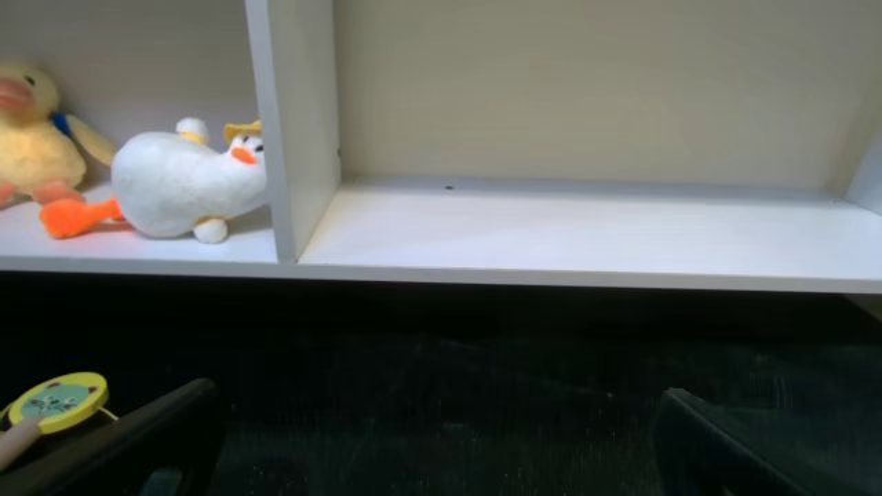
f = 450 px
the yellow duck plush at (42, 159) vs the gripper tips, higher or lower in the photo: higher
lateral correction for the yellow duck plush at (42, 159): left 34 centimeters
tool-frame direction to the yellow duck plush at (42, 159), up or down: down
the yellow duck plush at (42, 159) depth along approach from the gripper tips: 29 centimeters
